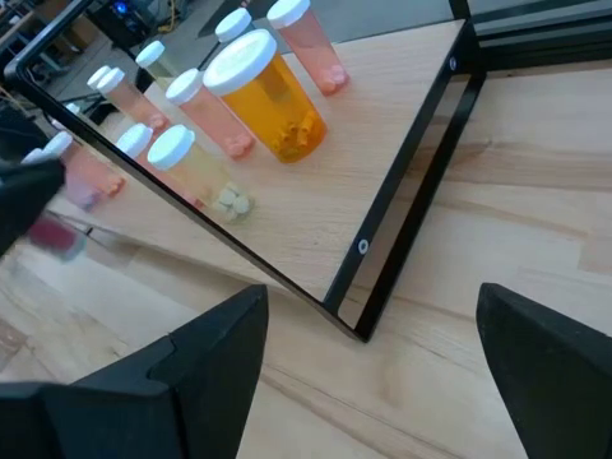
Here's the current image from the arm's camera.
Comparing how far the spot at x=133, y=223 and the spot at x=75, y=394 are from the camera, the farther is the spot at x=133, y=223.
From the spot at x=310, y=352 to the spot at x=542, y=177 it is 6.1 in.
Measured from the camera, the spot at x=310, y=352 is 9.2 in away.
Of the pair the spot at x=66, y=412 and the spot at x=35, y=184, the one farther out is the spot at x=35, y=184.
